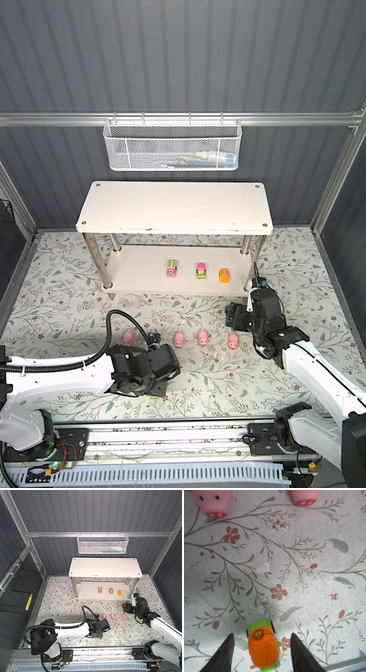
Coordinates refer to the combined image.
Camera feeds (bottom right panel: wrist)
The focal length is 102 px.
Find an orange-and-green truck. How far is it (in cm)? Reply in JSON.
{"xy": [263, 649], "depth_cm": 8.6}
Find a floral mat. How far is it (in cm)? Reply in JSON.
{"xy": [289, 561], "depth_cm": 11.1}
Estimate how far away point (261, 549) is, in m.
0.11
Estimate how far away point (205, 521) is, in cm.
9.6
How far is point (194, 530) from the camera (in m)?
0.10
